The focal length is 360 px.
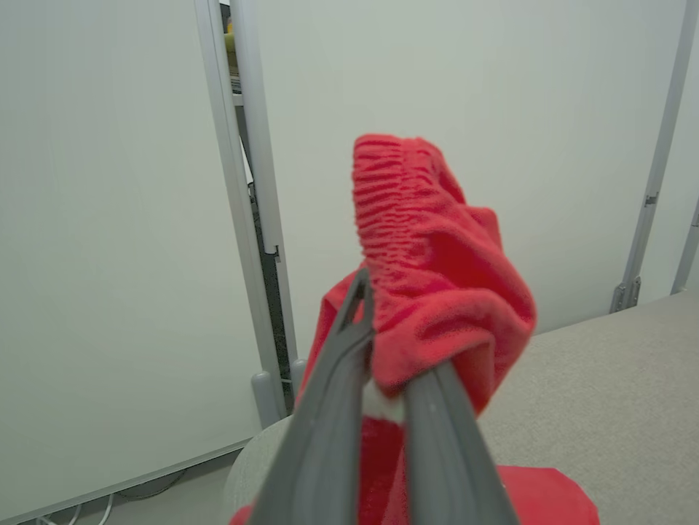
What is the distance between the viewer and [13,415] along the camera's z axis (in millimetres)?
625

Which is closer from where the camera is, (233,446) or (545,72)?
(545,72)

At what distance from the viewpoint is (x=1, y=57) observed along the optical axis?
454 millimetres

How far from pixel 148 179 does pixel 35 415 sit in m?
0.459

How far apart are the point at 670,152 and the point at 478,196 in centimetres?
62.9

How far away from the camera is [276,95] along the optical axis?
1.874 ft

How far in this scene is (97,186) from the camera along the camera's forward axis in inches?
21.52

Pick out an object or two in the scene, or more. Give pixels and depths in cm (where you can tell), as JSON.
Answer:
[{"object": "clothing", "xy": [433, 292]}, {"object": "grey seat", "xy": [688, 394], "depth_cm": 40.9}]

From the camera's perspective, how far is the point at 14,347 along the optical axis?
58.8 cm

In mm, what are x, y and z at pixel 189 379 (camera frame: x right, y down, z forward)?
(-308, 226, 717)

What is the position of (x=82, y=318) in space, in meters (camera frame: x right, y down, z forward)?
(-0.431, 0.090, 0.608)

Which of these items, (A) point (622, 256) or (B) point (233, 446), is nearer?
(B) point (233, 446)

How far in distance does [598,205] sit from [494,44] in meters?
0.566

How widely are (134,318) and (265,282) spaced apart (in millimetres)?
222

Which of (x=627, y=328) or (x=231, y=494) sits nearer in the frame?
(x=231, y=494)

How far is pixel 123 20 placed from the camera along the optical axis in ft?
1.575

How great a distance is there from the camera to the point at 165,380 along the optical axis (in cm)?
69.9

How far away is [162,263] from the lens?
0.618 meters
